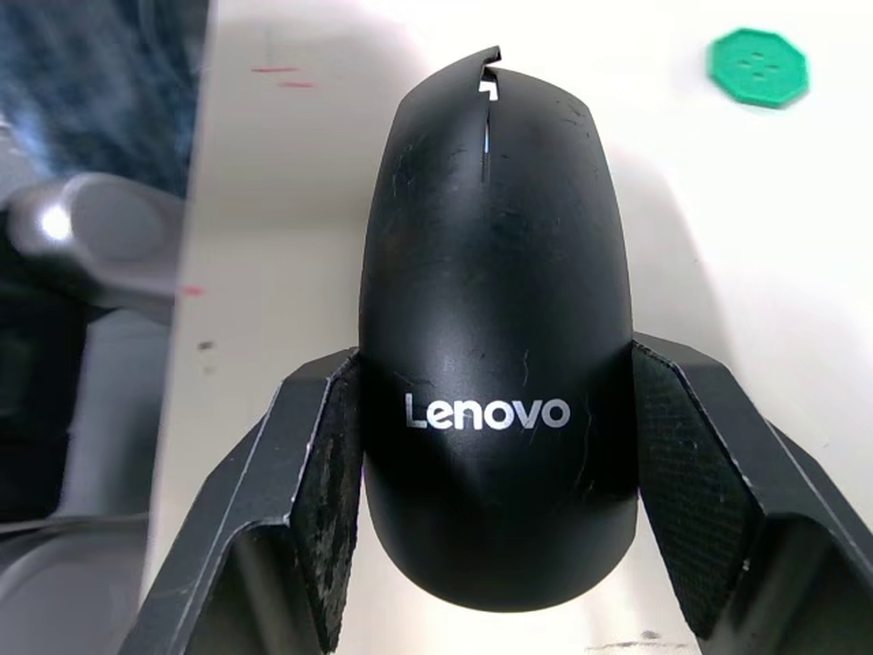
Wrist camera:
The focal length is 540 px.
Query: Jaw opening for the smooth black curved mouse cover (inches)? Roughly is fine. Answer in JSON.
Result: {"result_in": 2}
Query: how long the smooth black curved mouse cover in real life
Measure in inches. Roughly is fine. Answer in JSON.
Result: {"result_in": 4}
